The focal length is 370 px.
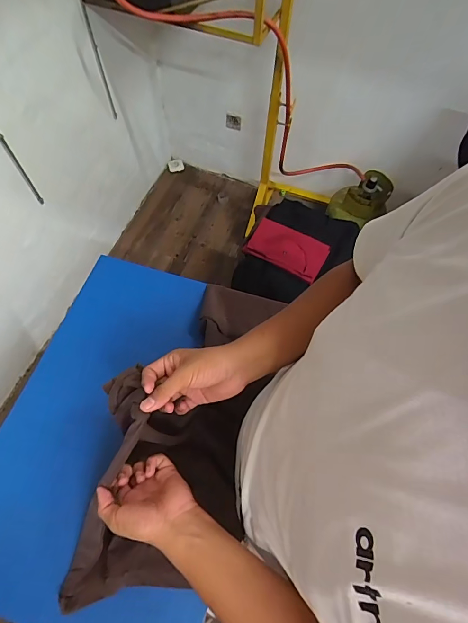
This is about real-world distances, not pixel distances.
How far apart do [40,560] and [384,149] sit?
6.267ft

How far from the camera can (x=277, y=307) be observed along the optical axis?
2.776 feet

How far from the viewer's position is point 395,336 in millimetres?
272

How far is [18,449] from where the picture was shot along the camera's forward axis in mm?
732

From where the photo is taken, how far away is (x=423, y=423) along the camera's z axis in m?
0.233

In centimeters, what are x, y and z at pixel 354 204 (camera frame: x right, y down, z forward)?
(49.6, -44.0, 151.3)

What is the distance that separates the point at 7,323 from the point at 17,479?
2.785ft

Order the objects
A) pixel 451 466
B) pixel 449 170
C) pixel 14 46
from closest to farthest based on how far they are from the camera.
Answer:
pixel 451 466 < pixel 14 46 < pixel 449 170

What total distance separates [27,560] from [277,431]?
0.560 m

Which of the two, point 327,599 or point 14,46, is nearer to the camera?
point 327,599

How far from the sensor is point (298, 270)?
1.171 metres

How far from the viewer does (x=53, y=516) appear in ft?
2.284

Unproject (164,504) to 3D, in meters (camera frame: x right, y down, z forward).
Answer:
(-0.084, 0.233, 0.440)

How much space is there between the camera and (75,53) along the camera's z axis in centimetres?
120.8

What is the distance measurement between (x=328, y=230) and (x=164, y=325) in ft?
2.355

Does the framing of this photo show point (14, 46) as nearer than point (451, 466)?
No

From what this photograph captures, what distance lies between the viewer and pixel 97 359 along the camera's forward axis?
0.841 m

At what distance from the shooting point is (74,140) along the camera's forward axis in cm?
130.4

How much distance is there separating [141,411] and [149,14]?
1.121 m

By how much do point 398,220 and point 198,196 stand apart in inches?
67.10

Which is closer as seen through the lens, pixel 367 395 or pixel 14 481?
pixel 367 395

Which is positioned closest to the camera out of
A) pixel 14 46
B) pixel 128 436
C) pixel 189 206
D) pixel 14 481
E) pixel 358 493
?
pixel 358 493

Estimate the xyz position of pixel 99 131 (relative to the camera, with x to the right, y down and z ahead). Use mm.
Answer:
(-511, -686, 1400)
